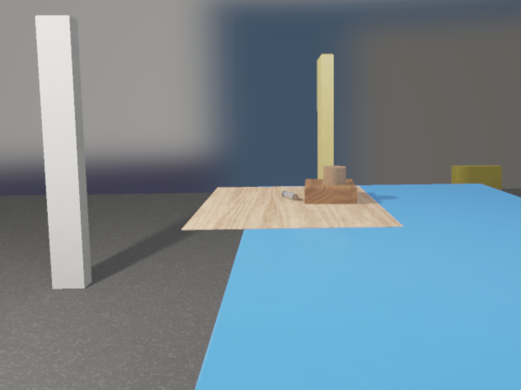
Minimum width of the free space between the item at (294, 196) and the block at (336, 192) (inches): 0.5 inches
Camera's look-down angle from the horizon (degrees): 10 degrees
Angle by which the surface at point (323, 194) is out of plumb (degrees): 0 degrees
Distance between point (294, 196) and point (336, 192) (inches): 3.6 inches
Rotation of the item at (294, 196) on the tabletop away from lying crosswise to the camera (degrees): 67 degrees
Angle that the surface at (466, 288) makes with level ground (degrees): 0 degrees
